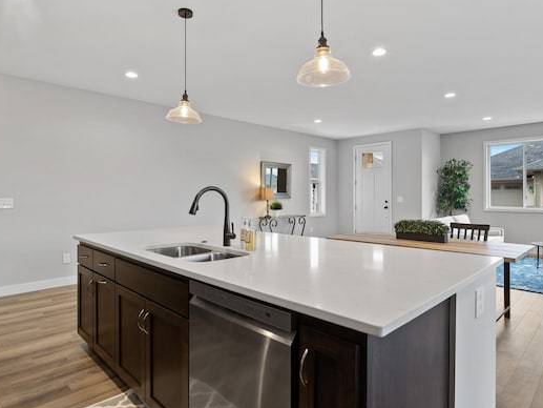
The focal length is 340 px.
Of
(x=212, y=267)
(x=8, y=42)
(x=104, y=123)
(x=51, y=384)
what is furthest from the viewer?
(x=104, y=123)

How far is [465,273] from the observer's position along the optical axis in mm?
1362

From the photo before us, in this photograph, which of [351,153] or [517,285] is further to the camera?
[351,153]

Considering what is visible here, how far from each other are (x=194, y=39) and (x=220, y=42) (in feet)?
0.74

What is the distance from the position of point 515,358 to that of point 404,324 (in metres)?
2.23

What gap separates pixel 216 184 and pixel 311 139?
284cm

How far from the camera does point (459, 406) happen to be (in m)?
1.40

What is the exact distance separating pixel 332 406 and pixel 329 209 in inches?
291

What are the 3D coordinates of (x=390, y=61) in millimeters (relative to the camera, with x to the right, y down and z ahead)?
(1235, -1483, 3532)

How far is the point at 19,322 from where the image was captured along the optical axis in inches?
125

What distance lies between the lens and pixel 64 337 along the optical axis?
287 centimetres

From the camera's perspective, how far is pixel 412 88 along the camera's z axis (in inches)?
174

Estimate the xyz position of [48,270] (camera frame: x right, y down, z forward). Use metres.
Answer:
(-2.75, 0.82, 4.27)

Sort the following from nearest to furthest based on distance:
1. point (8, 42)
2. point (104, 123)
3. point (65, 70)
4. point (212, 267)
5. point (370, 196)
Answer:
1. point (212, 267)
2. point (8, 42)
3. point (65, 70)
4. point (104, 123)
5. point (370, 196)

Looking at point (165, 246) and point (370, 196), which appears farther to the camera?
point (370, 196)

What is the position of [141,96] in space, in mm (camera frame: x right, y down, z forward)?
(-1806, -1497, 4729)

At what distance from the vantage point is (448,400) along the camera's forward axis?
134 centimetres

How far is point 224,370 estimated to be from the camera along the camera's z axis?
4.35 feet

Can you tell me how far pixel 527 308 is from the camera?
3.58 m

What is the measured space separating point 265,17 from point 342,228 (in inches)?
250

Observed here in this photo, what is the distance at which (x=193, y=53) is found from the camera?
10.9 ft

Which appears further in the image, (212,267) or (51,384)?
(51,384)

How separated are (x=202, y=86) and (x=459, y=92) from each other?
3.40m
